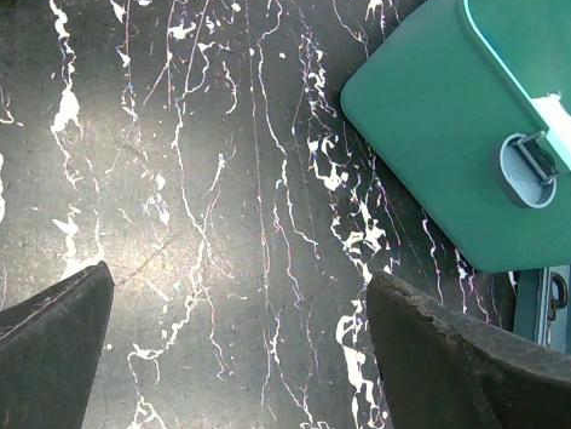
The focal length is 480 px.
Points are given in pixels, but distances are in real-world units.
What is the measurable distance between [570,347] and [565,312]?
3.1 centimetres

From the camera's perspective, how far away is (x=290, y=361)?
30.7 centimetres

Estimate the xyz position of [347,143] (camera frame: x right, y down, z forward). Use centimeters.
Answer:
(4.8, -5.5, 37.7)

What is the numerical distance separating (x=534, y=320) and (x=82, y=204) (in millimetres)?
368

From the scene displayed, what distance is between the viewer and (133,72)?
0.968ft

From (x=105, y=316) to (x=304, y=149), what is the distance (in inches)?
9.24

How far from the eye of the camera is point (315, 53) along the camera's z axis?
38.2cm

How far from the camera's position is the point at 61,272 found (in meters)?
0.245

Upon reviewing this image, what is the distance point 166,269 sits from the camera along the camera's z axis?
0.277 m

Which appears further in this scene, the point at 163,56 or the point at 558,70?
the point at 558,70

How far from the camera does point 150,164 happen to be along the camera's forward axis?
287mm

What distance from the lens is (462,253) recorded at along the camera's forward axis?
0.412 metres

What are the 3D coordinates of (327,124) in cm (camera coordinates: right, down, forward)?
(3.1, -6.9, 37.0)

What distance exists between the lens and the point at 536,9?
1.289 ft

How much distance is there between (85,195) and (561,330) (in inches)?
16.69

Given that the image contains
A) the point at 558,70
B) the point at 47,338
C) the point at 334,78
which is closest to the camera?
the point at 47,338

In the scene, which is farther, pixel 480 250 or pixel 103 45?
pixel 480 250

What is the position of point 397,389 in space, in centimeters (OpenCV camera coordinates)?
(2.8, 4.4, 12.2)

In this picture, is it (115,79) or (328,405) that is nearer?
(115,79)

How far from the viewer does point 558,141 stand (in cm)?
29.2

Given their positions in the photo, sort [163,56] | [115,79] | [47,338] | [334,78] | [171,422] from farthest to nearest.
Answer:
[334,78], [163,56], [115,79], [171,422], [47,338]

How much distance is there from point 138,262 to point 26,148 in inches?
3.50

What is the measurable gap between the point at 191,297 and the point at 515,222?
23.5 cm
